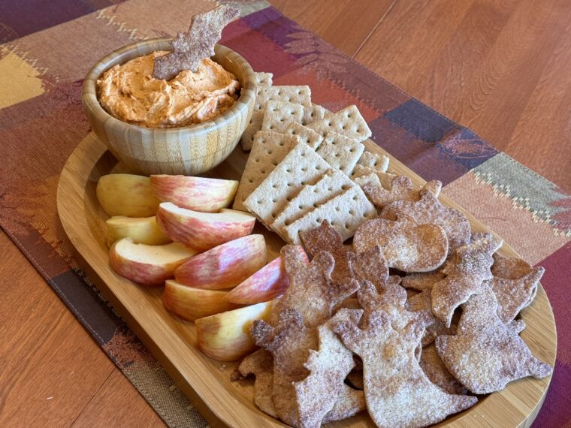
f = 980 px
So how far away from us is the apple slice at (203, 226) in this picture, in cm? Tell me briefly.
The camera sees the apple slice at (203, 226) at a depth of 72.2 centimeters.
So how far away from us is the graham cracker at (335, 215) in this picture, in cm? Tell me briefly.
The camera sees the graham cracker at (335, 215) at a depth of 76.2 centimeters.
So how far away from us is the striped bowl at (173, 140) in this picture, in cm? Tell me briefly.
The camera sees the striped bowl at (173, 140) at a depth of 73.5 centimeters.
